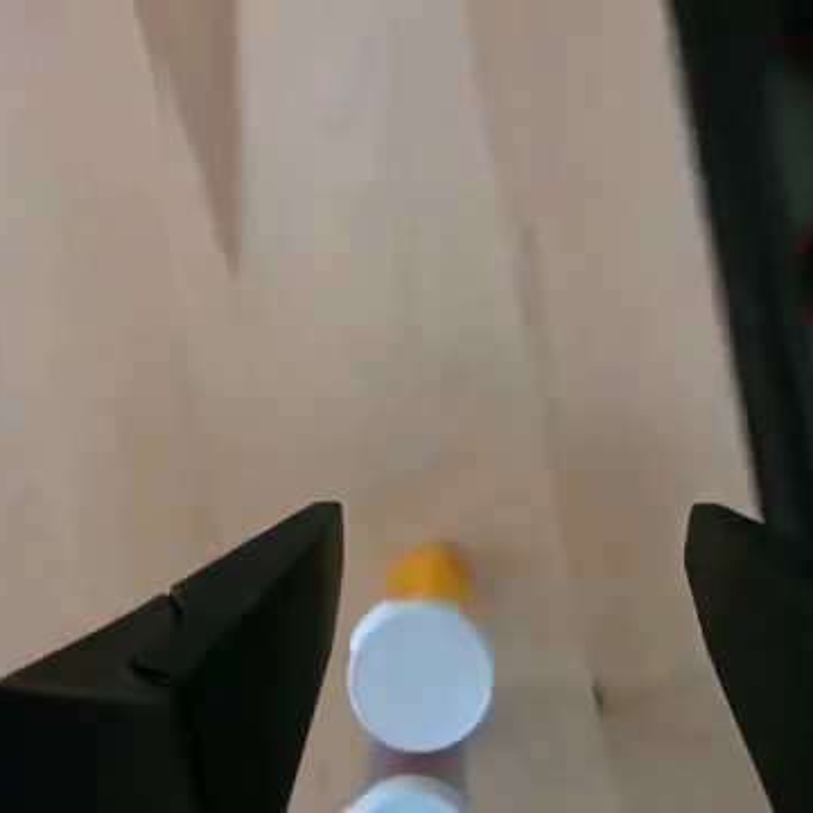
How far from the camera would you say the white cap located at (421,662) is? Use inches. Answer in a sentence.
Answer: The white cap located at (421,662) is at a depth of 5.3 inches.
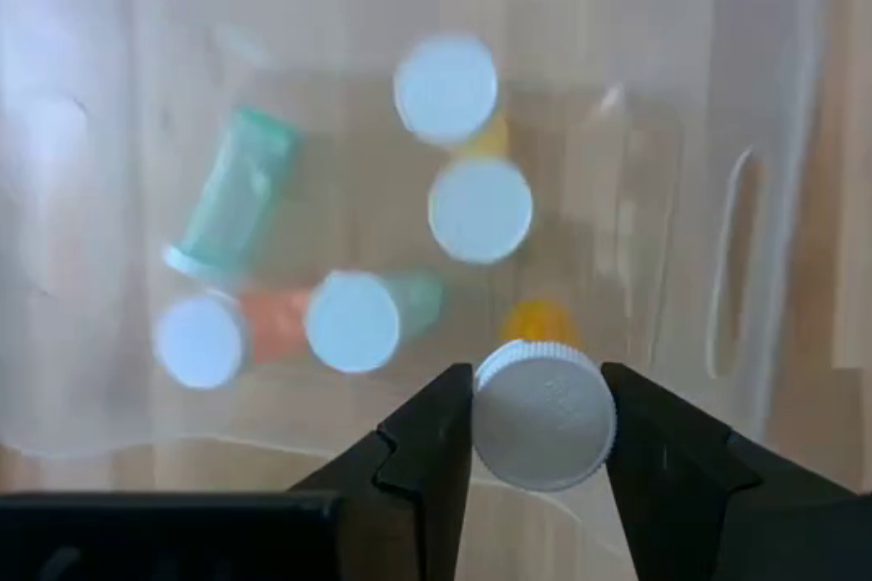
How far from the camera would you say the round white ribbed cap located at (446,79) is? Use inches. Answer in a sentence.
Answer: The round white ribbed cap located at (446,79) is at a depth of 5.2 inches.
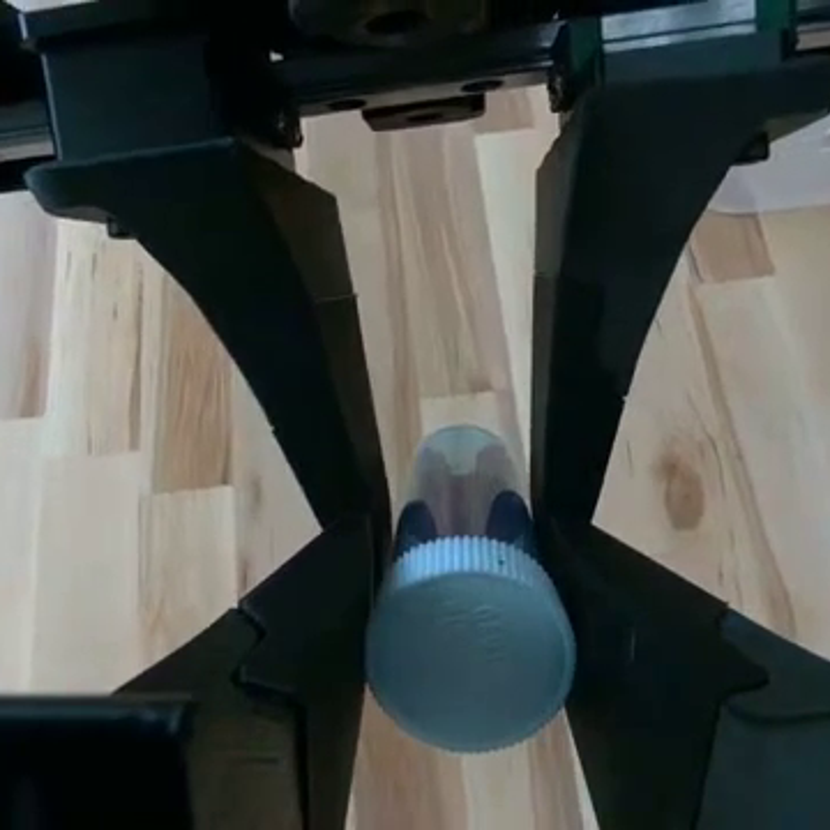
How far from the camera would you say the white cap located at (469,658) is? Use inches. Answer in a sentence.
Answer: The white cap located at (469,658) is at a depth of 3.4 inches.
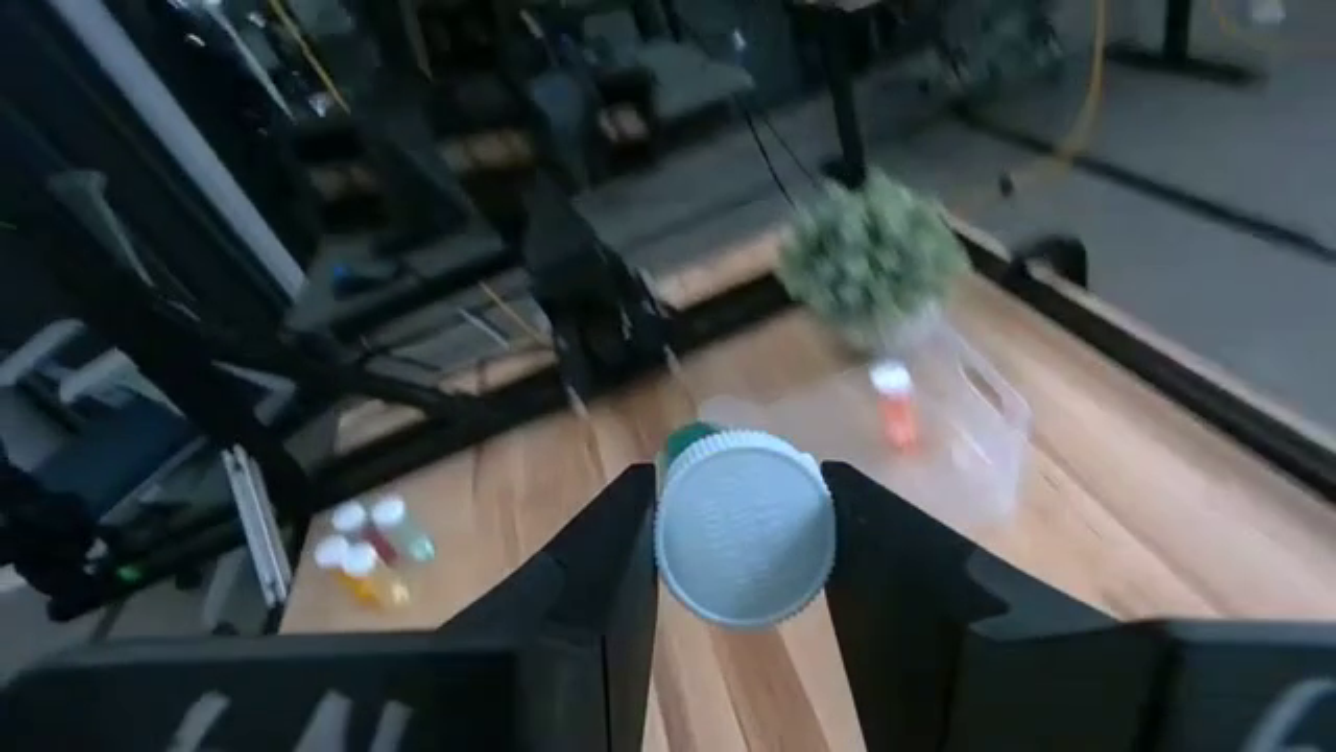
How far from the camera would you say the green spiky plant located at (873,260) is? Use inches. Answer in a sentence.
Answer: The green spiky plant located at (873,260) is at a depth of 21.0 inches.
